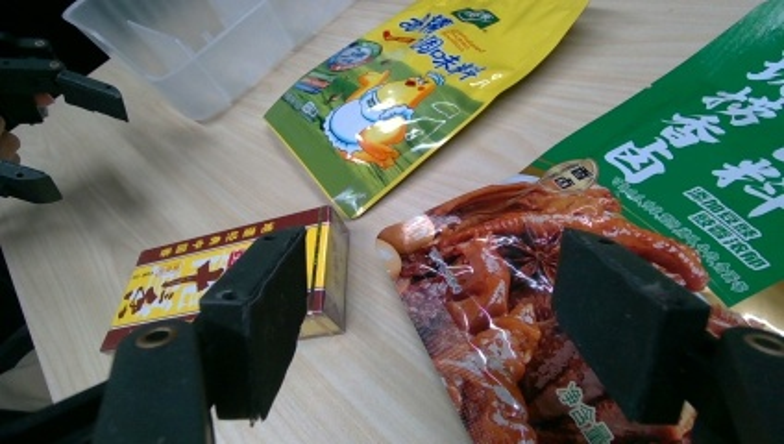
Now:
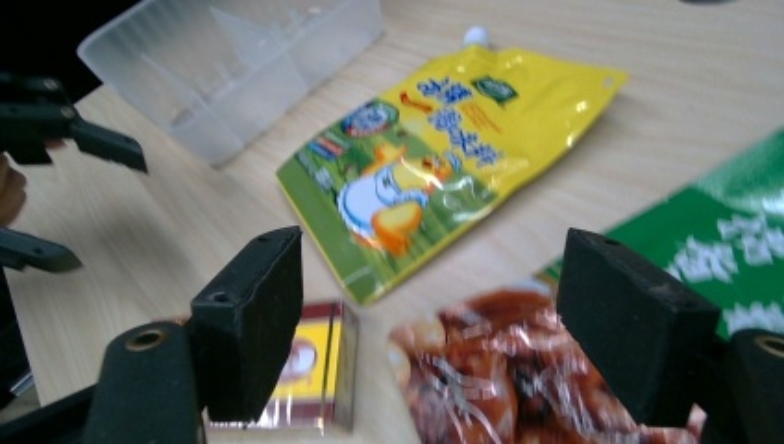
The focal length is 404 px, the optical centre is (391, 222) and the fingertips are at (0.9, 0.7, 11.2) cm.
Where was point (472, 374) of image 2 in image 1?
[463, 257]
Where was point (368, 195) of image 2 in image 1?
[354, 116]
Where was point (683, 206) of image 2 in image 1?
[668, 88]
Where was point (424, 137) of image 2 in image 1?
[407, 62]
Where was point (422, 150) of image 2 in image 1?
[405, 73]
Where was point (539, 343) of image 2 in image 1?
[528, 221]
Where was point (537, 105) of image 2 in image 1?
[517, 25]
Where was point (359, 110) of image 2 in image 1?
[343, 50]
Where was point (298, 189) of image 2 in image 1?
[285, 124]
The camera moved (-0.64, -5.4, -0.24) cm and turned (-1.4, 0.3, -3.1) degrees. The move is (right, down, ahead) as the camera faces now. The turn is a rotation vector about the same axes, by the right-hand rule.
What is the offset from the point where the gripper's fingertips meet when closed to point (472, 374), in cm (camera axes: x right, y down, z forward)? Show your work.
Match in image 1: (463, 257)
Lens distortion: small
Corrected for the turn = (463, 257) rotated by (1.4, -0.3, 3.1) degrees = (459, 251)
Parallax in y = 251 - 374 = -123 px
Pixels from centre = 251 - 222 = 29 px
Depth = (focal length * move down - pixels from centre * move ahead) / parallax = (404 * (-5.4) - 29 * (-0.24)) / (-123) = (-2181.6 - (-6.96)) / (-123) = -2174.64 / (-123) = 17.7 cm
Right of the camera = (x - centre x) * depth / focal length = (472 - 391) * 17.7 / 404 = 3.5 cm
Down from the camera = (y - centre y) * depth / focal length = (374 - 222) * 17.7 / 404 = 6.7 cm
Offset = (right, down, depth) - fingertips = (3.5, 6.7, 17.7) - (0.9, 0.7, 11.2) = (2.6, 6.0, 6.5) cm
Between the fingers? no
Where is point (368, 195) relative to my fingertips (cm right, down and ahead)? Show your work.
Match in image 1: (354, 116)
Lens distortion: small
Corrected for the turn = (354, 116) rotated by (1.4, -0.3, 3.1) degrees = (358, 103)
Parallax in y = 103 - 195 = -92 px
Pixels from centre = 103 - 222 = -119 px
Depth = (focal length * move down - pixels from centre * move ahead) / parallax = (404 * (-5.4) - (-119) * (-0.24)) / (-92) = (-2181.6 - 28.56) / (-92) = -2210.16 / (-92) = 24.0 cm
Right of the camera = (x - centre x) * depth / focal length = (368 - 391) * 24.0 / 404 = -1.4 cm
Down from the camera = (y - centre y) * depth / focal length = (195 - 222) * 24.0 / 404 = -1.6 cm
Offset = (right, down, depth) - fingertips = (-1.4, -1.6, 24.0) - (0.9, 0.7, 11.2) = (-2.3, -2.3, 12.8) cm
Between the fingers? no
